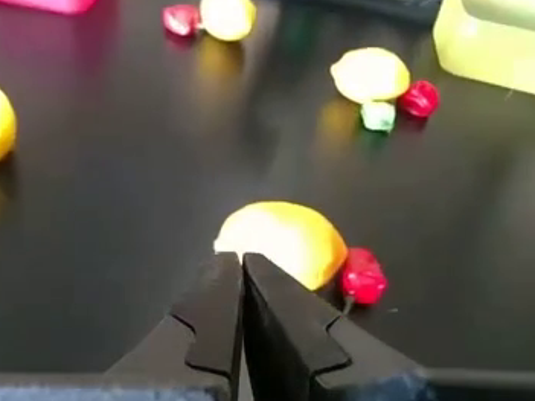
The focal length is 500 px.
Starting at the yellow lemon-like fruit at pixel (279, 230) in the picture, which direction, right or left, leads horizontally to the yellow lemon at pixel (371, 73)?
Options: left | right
right

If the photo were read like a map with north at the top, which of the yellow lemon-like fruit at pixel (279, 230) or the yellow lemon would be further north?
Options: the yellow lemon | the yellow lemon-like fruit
the yellow lemon

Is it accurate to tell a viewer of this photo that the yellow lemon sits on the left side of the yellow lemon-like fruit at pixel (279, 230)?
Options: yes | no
no

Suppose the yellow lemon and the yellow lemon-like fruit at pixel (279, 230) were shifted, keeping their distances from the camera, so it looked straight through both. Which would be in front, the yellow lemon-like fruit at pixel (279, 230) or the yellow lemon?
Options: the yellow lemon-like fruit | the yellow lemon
the yellow lemon-like fruit

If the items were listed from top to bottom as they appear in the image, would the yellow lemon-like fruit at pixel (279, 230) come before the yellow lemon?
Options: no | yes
no

